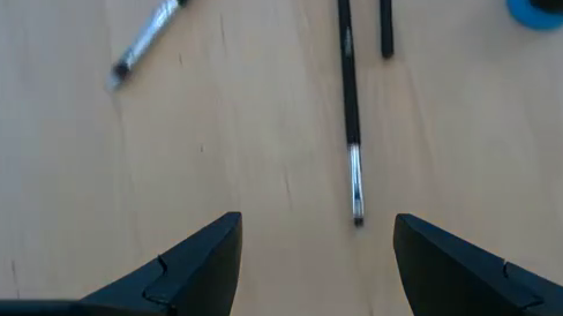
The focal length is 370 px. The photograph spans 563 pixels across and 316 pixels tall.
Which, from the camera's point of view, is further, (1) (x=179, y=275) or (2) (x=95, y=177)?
(2) (x=95, y=177)

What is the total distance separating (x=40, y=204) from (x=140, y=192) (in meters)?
0.052

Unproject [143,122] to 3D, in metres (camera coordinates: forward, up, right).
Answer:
(0.186, 0.017, -0.069)

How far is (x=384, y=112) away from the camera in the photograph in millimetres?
175

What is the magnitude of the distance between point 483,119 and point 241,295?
138 millimetres

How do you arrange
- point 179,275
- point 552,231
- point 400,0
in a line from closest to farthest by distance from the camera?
point 179,275, point 552,231, point 400,0

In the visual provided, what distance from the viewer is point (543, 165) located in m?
0.166

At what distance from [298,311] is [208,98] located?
0.109 m

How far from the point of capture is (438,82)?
0.574 feet

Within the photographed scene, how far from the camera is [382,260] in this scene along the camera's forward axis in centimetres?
16.7

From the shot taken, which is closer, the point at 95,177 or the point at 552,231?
the point at 552,231

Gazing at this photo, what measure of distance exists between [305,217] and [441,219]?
0.201 feet

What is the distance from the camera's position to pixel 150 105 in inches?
7.37

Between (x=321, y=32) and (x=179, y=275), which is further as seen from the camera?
(x=321, y=32)

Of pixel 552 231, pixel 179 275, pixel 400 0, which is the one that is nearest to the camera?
pixel 179 275

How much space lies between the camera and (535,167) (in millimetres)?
166

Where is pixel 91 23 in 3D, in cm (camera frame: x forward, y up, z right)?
(19.6, 7.1, -10.0)

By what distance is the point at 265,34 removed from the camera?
186 mm

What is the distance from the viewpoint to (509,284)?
0.211ft

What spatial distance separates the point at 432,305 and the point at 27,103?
0.209 meters

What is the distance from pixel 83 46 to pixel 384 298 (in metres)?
0.194

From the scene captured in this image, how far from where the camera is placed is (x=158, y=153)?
0.184 metres

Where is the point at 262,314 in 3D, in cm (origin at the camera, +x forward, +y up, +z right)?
(16.9, -7.1, -0.9)
